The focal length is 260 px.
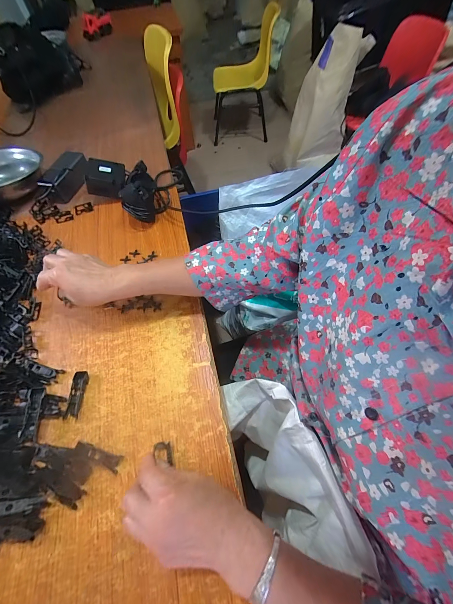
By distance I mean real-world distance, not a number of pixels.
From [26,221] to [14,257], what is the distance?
0.460 feet

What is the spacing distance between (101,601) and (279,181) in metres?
0.763

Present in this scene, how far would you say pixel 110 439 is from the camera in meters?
0.354

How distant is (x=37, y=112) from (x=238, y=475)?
1.272m

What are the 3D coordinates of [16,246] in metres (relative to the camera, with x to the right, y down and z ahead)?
(-0.428, -0.114, 0.524)

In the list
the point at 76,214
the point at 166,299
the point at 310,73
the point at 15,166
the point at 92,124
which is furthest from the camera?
the point at 310,73

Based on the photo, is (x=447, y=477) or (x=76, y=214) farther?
(x=76, y=214)

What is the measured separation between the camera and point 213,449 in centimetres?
34.0

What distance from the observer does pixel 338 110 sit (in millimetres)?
1232

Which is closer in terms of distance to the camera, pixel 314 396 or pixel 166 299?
pixel 314 396

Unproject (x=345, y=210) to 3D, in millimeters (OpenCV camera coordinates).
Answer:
(112, -86, 242)

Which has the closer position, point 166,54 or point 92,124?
point 92,124

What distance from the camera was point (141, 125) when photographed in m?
0.797

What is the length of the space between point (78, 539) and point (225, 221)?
636 millimetres

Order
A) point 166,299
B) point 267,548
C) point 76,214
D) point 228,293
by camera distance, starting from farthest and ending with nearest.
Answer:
point 76,214, point 166,299, point 228,293, point 267,548

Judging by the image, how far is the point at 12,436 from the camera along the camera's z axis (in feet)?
1.125

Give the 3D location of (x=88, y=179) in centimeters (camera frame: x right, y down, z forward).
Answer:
(-29.8, -26.4, 55.5)

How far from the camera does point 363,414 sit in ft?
0.842

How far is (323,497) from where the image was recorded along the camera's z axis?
372 mm

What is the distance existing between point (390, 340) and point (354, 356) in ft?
0.119

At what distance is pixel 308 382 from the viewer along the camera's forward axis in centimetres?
34.7

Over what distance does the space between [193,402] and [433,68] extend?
1.943 m

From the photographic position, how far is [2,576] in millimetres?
290
